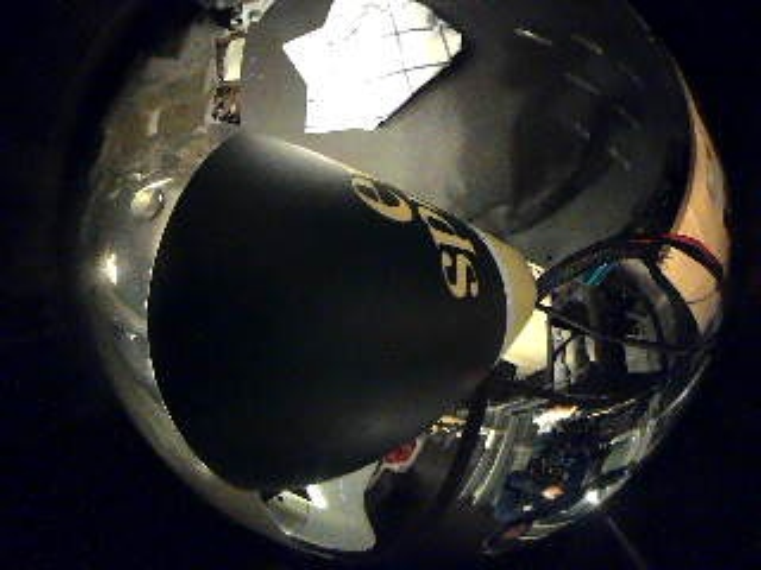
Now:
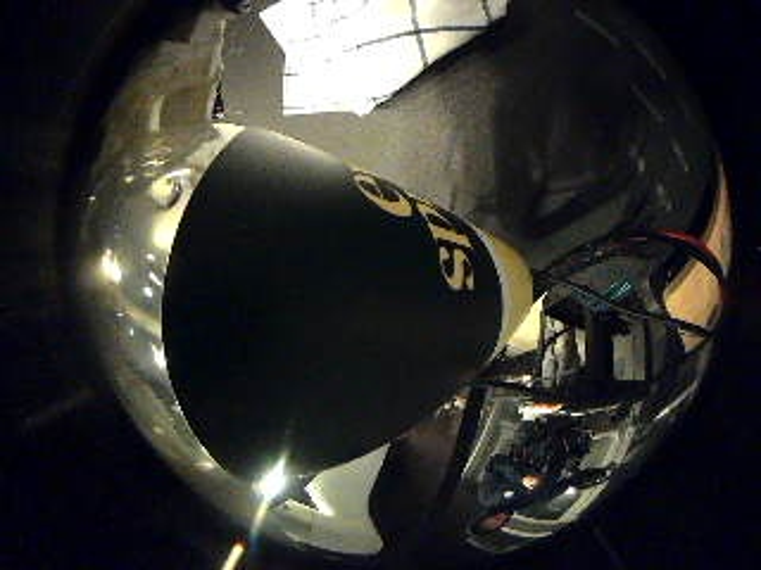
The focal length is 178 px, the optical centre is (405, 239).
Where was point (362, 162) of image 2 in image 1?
[367, 170]
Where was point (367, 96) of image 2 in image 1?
[373, 116]
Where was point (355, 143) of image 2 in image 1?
[363, 155]
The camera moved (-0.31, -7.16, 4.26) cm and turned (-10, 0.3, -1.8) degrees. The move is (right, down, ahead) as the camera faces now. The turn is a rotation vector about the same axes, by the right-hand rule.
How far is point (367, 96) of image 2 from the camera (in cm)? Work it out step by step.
Same point in image 1: (373, 116)
Lens distortion: too large to triangulate
Depth by eye: about 14.7 cm
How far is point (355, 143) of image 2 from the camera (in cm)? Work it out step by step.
Same point in image 1: (363, 155)
Lens distortion: too large to triangulate
Depth by eye: about 22.6 cm
